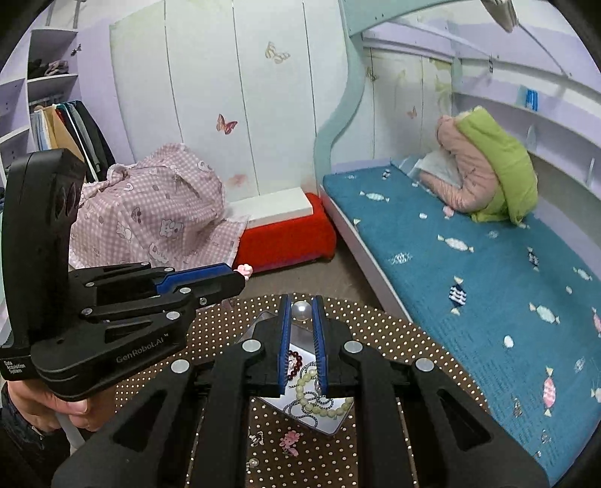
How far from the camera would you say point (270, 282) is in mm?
1362

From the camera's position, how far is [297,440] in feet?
0.625

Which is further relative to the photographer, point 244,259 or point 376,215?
point 244,259

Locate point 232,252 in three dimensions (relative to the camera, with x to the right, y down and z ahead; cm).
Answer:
(-34.9, 4.0, 116.7)

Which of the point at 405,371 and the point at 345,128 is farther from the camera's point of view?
the point at 345,128

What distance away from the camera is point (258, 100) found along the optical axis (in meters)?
1.115

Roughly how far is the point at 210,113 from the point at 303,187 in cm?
76.7

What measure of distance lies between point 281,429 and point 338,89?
4.913ft

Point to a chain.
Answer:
(313, 401)

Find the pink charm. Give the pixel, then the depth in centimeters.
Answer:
(245, 270), 17.8 centimeters

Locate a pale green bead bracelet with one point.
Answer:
(305, 379)

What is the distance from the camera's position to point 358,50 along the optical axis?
0.982m

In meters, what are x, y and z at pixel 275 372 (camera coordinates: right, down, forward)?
(-0.008, 0.041, 0.065)

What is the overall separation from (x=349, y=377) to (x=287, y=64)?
142.2 centimetres

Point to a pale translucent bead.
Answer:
[302,310]

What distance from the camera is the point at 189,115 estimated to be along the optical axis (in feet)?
3.510

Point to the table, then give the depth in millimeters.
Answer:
[394, 338], 284 millimeters

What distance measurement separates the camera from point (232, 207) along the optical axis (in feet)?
4.486

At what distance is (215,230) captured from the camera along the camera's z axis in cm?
117.9

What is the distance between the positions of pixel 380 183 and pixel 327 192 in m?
0.325

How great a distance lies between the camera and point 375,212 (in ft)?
3.467

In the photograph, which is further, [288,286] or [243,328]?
[288,286]
